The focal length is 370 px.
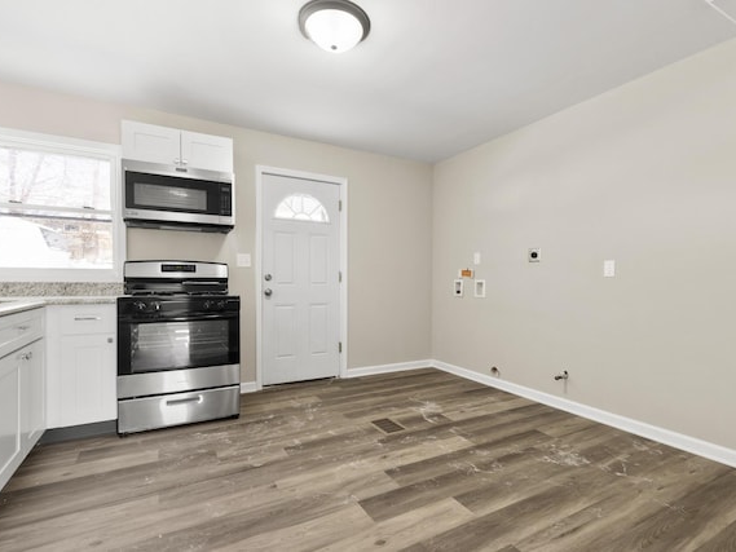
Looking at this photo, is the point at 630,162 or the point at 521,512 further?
the point at 630,162

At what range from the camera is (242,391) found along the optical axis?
11.9ft

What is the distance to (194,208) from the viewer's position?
308cm

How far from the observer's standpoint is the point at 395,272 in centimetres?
448

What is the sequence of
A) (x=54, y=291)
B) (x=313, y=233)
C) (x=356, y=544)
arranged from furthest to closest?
1. (x=313, y=233)
2. (x=54, y=291)
3. (x=356, y=544)

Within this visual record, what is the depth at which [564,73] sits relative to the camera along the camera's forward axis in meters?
2.61

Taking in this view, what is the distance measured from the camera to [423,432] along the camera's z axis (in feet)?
8.77

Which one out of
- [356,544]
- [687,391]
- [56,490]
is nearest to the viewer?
[356,544]

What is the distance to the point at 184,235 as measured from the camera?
133 inches

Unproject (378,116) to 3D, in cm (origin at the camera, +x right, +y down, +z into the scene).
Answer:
(10, -145, 337)

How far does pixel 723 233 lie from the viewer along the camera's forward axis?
7.39 feet

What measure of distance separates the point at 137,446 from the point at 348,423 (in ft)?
4.65

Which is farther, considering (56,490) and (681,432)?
(681,432)

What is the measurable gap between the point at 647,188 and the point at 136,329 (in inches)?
149

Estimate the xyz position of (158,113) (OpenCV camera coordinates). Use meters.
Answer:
(-1.85, -1.44, 3.31)

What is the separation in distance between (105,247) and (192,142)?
115cm

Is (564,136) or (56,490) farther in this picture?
(564,136)

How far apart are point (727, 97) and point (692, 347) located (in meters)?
1.57

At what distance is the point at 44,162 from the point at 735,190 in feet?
16.1

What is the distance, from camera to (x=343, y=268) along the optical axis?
4.18 meters

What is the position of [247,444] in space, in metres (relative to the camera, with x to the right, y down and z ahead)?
(-0.80, 1.13, 2.50)

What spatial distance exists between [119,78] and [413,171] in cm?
302

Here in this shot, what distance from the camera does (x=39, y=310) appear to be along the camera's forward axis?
235cm
